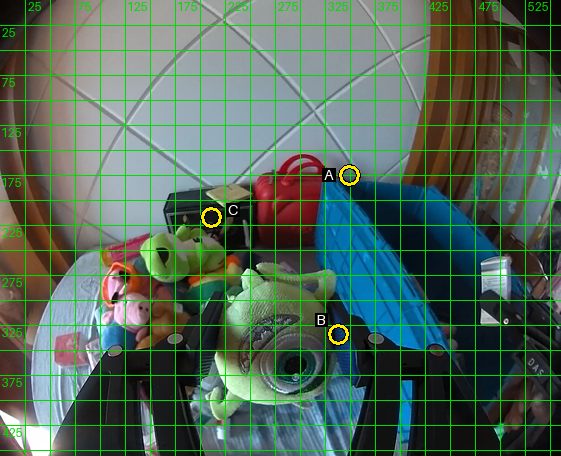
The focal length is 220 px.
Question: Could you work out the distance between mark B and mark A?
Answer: Roughly 82.7 cm.

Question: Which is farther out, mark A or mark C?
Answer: Mark A, by depth.

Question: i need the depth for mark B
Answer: Close to 8.9 cm.

